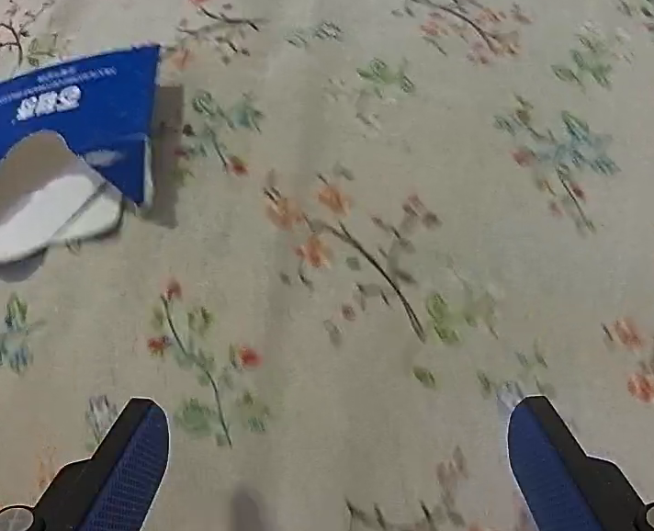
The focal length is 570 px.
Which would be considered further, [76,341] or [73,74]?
[73,74]

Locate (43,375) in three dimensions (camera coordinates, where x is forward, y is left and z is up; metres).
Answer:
(0.163, 0.091, -0.035)

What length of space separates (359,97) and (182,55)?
2.95 inches

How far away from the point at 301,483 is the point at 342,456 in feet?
0.044

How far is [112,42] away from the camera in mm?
223

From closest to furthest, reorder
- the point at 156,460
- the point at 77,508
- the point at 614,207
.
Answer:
the point at 77,508 → the point at 156,460 → the point at 614,207

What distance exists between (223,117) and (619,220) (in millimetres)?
144

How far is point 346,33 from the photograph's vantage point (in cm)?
21.4

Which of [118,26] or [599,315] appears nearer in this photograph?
[599,315]

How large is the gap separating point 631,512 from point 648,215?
13.3 cm

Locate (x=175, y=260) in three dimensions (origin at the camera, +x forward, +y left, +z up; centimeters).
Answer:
(17.7, 4.8, 0.2)

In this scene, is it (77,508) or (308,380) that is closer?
(77,508)

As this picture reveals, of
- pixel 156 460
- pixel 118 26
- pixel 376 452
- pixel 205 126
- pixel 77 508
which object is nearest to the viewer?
pixel 77 508

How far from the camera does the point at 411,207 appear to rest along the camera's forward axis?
0.182 m

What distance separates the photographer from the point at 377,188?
18.5cm

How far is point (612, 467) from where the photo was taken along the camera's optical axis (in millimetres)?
83

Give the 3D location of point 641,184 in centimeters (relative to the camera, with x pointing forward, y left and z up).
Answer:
(18.0, -11.3, 2.9)

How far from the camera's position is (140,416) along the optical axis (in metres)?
0.106

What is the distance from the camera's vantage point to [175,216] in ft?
0.601

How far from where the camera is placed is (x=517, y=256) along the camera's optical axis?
17.2 cm

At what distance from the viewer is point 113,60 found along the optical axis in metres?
0.192

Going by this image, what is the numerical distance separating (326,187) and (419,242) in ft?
0.117

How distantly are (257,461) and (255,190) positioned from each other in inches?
3.42
